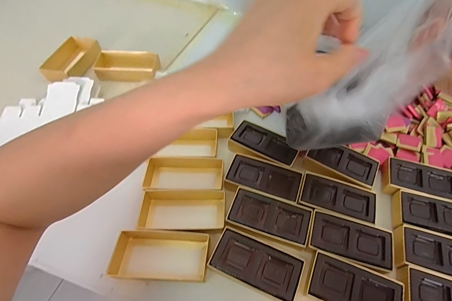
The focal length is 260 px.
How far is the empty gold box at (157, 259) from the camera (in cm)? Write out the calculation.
Opposite edges: (112, 252), (207, 256)
Physical size: about 12.6 cm
Size in pixels = sqrt((207 - 112)^2 + (256 - 252)^2) = 95 px
Distance from the camera = focal length * physical size / size in pixels = 260 * 12.6 / 95 = 34.5 cm
